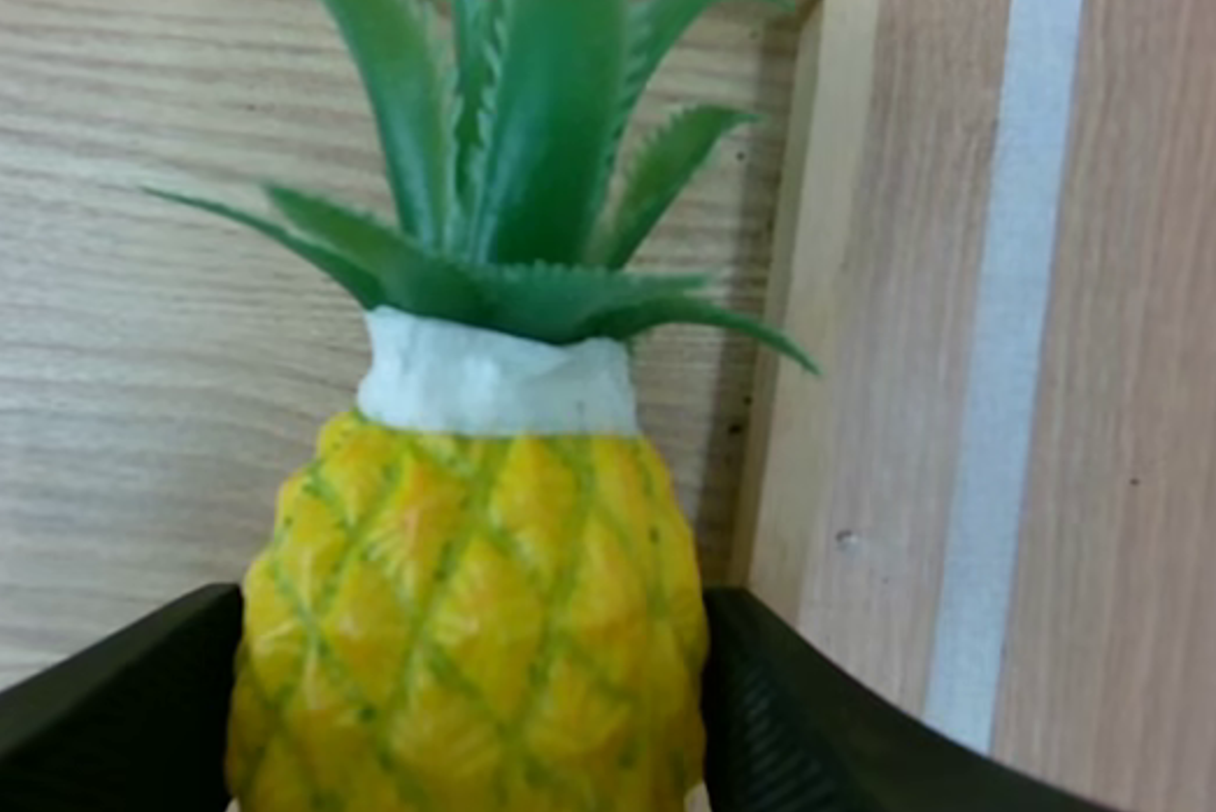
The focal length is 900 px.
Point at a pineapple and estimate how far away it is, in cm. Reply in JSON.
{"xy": [468, 631], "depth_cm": 8.5}
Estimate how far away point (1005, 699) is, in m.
0.152
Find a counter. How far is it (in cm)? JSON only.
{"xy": [1189, 399], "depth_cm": 15.1}
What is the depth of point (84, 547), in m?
0.144
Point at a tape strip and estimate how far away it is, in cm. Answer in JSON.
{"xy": [1019, 282], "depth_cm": 15.0}
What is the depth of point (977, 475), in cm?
15.1
